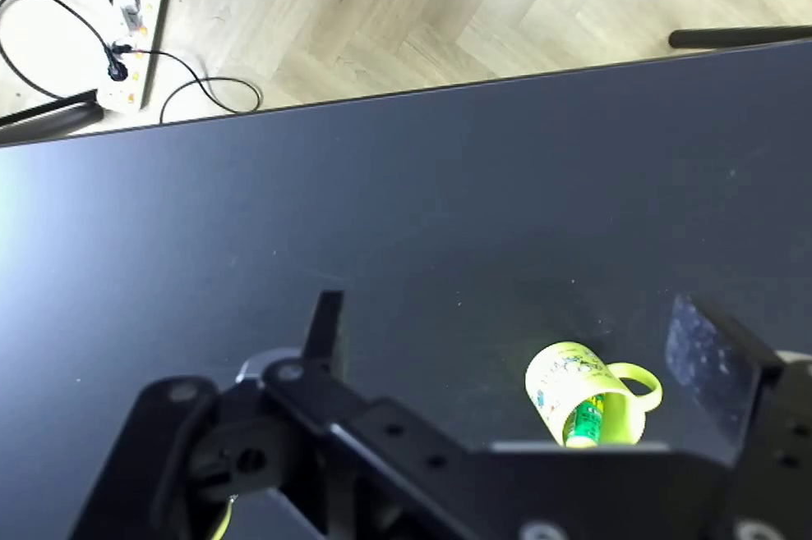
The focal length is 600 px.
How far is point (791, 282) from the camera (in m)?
0.666
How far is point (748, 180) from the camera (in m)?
0.618
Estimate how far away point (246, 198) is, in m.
0.548
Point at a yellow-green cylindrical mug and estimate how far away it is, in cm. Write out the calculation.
Position in the image: (569, 377)
Opposite edges: (525, 377), (644, 422)
Apparent size = √((644 - 525)² + (422 - 377)²) = 127 px
Real size ≈ 12.2 cm
Distance = focal length × real size / apparent size = 600 × 12.2 / 127 = 57.6 cm
